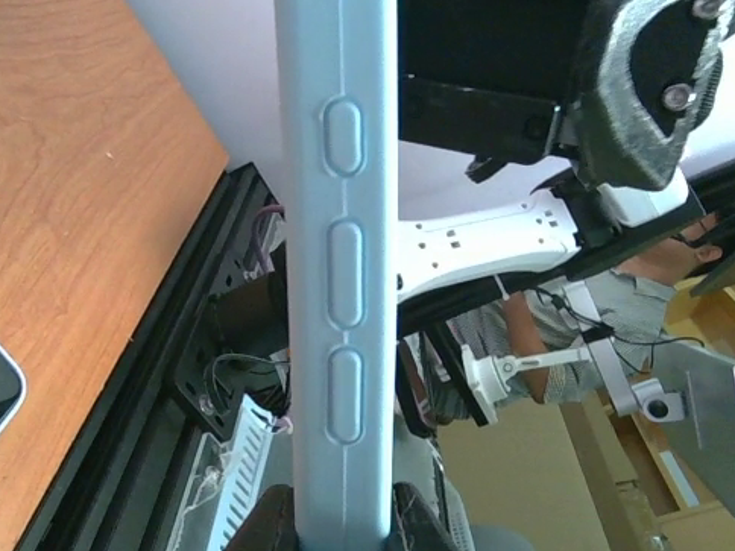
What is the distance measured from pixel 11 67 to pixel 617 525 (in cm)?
344.3

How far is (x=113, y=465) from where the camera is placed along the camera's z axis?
0.33 metres

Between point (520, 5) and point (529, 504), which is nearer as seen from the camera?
point (520, 5)

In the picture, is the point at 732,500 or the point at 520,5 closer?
the point at 520,5

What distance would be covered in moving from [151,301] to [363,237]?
408 millimetres

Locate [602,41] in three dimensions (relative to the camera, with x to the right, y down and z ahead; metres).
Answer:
(0.042, -0.042, 0.110)

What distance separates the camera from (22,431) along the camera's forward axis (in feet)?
0.93

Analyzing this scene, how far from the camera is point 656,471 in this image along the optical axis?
3.44 metres

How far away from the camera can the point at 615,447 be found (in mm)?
3288

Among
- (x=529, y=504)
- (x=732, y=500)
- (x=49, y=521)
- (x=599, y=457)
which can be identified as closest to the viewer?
(x=49, y=521)

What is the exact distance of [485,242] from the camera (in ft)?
1.62

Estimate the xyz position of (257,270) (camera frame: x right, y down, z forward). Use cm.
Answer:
(-11.8, -0.5, 63.0)

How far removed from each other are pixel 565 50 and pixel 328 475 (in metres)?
0.16

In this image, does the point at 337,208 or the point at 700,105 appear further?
the point at 700,105

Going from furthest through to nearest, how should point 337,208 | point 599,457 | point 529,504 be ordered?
1. point 599,457
2. point 529,504
3. point 337,208

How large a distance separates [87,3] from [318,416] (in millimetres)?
590

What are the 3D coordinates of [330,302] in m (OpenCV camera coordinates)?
(-0.004, 0.003, 0.065)

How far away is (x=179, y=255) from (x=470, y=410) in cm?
109.0

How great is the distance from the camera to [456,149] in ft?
0.66

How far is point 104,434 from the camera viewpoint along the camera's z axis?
335 millimetres

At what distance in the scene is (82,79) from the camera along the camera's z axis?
0.47 m

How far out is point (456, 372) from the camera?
1.43m

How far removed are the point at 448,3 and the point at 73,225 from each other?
11.91 inches
